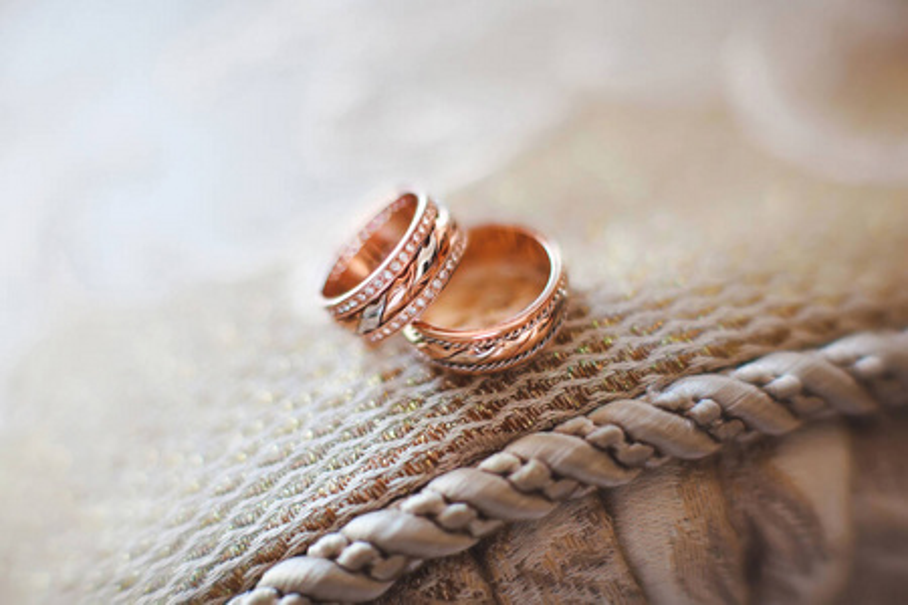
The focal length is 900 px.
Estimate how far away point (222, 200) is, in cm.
15.6
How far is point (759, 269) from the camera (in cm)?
10.9
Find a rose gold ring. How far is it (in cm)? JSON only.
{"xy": [495, 303], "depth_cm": 11.5}
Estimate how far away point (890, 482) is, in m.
0.096
